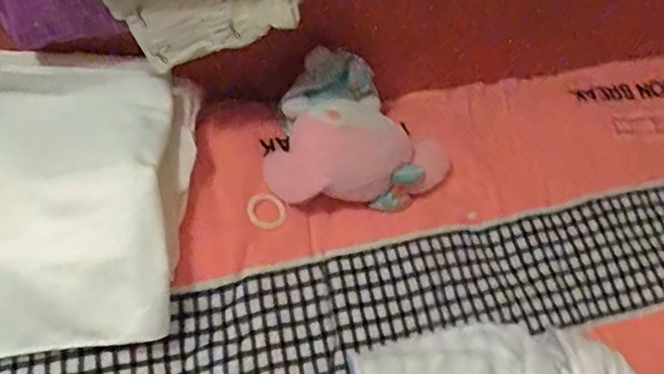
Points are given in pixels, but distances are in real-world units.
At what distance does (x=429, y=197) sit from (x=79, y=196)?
17.55 inches

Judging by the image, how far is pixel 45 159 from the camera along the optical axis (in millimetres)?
663

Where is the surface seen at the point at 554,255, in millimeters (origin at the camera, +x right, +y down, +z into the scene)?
(304, 93, 777)

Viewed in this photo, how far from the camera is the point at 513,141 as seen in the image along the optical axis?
2.867 feet

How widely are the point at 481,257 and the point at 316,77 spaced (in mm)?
335

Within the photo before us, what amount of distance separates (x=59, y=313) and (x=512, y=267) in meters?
0.552

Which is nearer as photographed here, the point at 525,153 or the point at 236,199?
the point at 236,199

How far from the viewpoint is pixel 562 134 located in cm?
88.9

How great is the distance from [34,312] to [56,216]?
3.97 inches

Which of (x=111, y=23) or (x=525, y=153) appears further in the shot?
(x=525, y=153)

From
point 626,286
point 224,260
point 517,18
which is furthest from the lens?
point 517,18

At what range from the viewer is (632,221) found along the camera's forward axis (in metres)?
0.812

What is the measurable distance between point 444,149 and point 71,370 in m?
0.560

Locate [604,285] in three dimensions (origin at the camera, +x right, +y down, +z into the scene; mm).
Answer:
(363, 131, 759)

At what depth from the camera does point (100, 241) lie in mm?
603

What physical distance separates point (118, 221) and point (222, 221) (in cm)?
12.9

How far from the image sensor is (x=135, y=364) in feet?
1.999

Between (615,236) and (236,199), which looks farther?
(615,236)

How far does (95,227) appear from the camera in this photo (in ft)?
1.993

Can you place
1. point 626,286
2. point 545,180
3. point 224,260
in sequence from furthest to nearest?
point 545,180, point 626,286, point 224,260

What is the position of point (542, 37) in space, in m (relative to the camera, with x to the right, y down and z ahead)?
(0.358, -0.253, 0.965)

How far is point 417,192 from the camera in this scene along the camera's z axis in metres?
0.794

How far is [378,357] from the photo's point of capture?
64.9 centimetres
